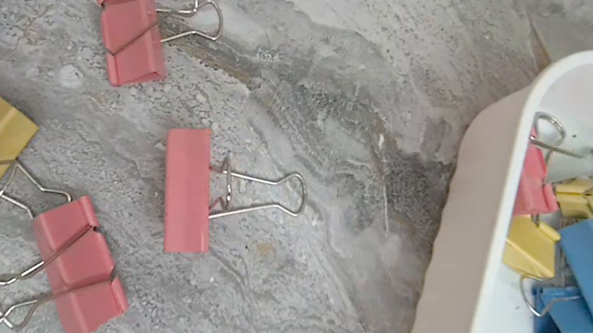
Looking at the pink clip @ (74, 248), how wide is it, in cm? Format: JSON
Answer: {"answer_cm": 2.7}
